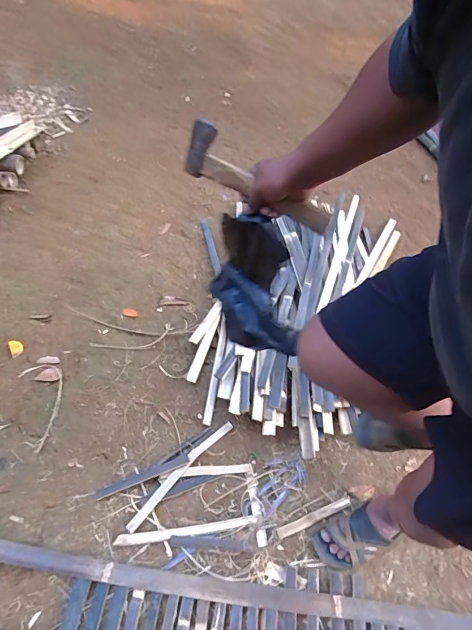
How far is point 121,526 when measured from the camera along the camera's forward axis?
1006 mm

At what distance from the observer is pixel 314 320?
2.027 feet

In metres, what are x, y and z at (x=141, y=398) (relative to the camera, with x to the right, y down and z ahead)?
(-0.282, 0.248, 1.217)

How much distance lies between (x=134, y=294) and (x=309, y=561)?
3.246ft

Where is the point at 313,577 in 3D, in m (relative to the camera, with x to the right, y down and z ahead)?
(0.185, 0.624, 0.975)

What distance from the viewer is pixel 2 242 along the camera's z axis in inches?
64.41

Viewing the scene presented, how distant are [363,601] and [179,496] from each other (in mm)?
495

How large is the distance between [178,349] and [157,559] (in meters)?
0.591

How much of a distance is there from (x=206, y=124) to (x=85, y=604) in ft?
3.353

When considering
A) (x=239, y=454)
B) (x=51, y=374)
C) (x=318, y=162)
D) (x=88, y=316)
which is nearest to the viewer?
(x=318, y=162)

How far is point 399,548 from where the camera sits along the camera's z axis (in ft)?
3.319

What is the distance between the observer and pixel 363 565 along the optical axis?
98.4 cm

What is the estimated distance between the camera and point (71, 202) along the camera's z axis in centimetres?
182.0

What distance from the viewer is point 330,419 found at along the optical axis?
3.811 ft

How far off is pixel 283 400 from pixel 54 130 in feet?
6.340

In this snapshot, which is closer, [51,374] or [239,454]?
[239,454]

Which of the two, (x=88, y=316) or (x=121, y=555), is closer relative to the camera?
(x=121, y=555)

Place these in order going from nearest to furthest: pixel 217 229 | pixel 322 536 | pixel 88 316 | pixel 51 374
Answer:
1. pixel 322 536
2. pixel 51 374
3. pixel 88 316
4. pixel 217 229

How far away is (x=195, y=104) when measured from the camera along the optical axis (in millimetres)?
2471

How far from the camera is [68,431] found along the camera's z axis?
1141mm

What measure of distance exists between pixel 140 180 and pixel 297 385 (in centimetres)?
131.0

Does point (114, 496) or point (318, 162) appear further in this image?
point (114, 496)

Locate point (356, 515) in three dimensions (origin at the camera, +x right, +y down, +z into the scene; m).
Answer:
(0.303, 0.502, 1.028)
